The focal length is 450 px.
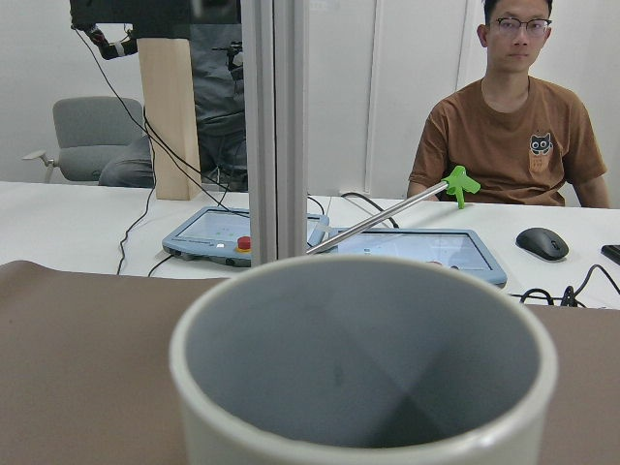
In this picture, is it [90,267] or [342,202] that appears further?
[342,202]

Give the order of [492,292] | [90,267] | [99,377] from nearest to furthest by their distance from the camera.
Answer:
[492,292]
[99,377]
[90,267]

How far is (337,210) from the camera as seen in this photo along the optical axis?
1.13 metres

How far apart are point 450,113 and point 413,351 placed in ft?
4.53

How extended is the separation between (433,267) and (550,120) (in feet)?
4.68

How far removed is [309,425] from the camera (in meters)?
0.15

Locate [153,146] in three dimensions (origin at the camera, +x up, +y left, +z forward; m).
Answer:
(0.214, 0.399, 1.135)

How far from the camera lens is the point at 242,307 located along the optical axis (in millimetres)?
128

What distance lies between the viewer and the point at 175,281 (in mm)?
563

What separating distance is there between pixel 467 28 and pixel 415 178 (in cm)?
111.8

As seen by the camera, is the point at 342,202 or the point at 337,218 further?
the point at 342,202

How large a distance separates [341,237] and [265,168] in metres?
0.38

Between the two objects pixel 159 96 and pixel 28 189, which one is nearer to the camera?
pixel 159 96

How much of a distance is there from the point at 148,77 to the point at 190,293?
0.74 metres

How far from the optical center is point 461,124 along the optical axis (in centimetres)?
139.3

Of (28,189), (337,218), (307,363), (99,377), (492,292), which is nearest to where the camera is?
(492,292)

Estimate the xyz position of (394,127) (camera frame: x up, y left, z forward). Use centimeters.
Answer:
(54.2, -43.7, 234.2)

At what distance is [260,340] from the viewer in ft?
0.44

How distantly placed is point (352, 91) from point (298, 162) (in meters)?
1.94

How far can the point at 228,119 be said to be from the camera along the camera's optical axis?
1471 millimetres

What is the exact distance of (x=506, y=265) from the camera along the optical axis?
844mm

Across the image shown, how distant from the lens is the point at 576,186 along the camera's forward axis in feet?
4.71

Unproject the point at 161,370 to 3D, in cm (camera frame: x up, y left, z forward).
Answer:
(-12.8, 13.7, 40.9)
